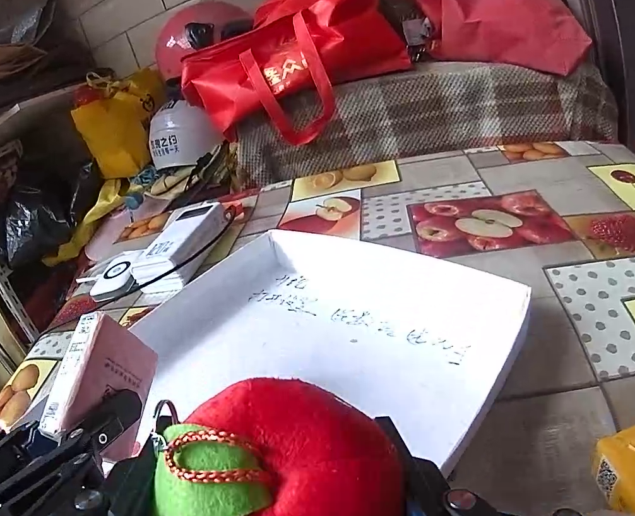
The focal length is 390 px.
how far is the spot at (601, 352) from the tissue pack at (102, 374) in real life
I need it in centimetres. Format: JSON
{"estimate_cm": 30.4}

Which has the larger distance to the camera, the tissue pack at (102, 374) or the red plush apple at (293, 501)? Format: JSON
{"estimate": "tissue pack"}

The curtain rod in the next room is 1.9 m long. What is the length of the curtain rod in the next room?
1.9 m

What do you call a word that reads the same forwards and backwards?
It is called a palindrome.

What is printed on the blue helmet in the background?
The helmet with printing on it is white, not blue, and the printing is too blurry to read with certainty.

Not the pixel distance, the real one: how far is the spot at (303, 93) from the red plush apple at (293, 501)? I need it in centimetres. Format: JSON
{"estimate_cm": 66.3}

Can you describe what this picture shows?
A gripper holds a red and green plush toy over an open white box on a table with a fruit-patterned cover, with bags and helmets in the background.

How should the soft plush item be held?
Gently, without squeezing too hard.

